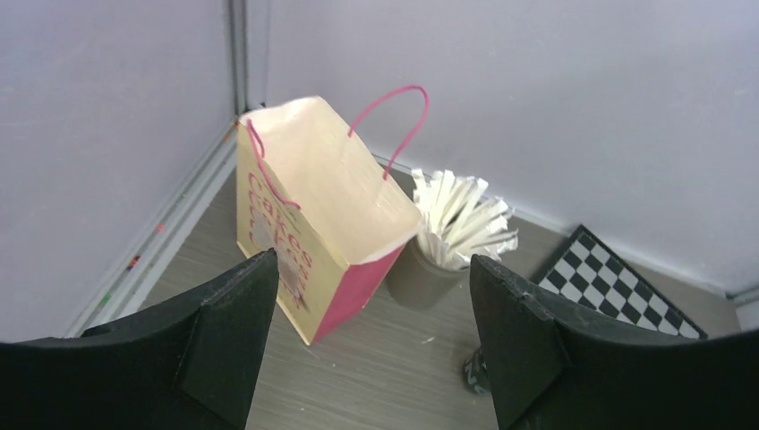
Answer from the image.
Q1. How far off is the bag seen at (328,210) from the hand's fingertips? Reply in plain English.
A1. That's about 42.2 cm.

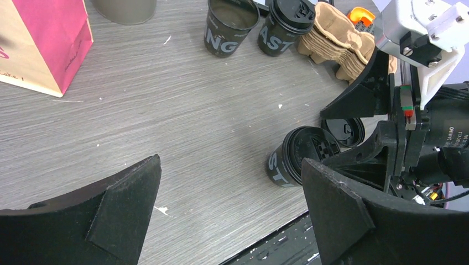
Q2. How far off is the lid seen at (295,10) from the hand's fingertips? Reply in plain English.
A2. That's about 37.6 cm.

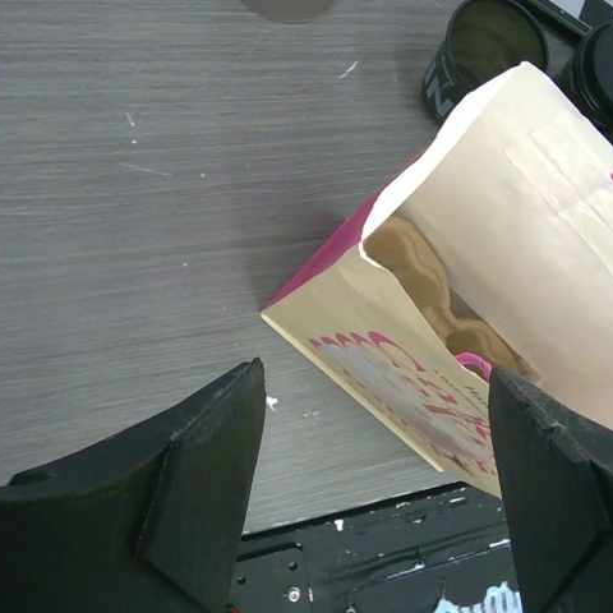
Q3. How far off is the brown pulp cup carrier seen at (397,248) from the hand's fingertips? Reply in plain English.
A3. That's about 25.5 cm.

